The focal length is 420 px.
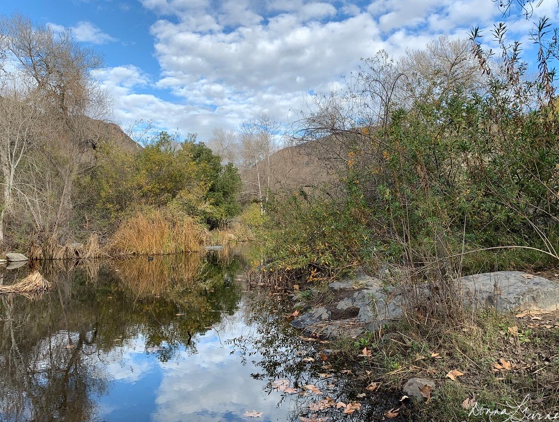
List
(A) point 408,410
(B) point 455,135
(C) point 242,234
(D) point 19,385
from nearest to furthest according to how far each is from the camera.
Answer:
(A) point 408,410
(D) point 19,385
(B) point 455,135
(C) point 242,234

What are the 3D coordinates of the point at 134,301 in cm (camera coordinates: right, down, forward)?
(-315, 197, 896)

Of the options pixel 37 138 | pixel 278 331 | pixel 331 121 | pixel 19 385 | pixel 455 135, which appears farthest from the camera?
pixel 37 138

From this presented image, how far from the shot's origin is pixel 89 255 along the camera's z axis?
1596 cm

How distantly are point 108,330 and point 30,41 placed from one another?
20.8 meters

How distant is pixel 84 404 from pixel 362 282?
4.80 metres

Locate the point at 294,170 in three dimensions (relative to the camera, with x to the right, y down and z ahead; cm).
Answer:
(61, -167, 1766)

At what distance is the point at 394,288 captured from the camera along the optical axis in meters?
4.90

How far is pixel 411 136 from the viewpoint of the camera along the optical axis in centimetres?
523

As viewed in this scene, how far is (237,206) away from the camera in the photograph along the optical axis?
27.0 metres

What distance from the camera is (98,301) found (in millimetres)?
8895

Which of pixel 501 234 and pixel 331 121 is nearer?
pixel 501 234

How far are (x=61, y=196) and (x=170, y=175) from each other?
16.3 ft

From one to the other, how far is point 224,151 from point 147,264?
28482mm

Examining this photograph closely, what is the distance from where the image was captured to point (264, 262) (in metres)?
11.8

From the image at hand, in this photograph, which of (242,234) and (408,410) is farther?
(242,234)

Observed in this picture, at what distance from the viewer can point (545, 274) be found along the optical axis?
5.78 meters

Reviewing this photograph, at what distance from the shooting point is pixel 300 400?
417 cm

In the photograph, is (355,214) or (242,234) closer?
(355,214)

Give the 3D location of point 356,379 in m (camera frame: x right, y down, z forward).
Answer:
(0.82, 1.81, 4.45)

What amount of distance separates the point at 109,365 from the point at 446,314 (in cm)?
411

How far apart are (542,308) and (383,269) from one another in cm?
207

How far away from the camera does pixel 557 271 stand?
5.85 m
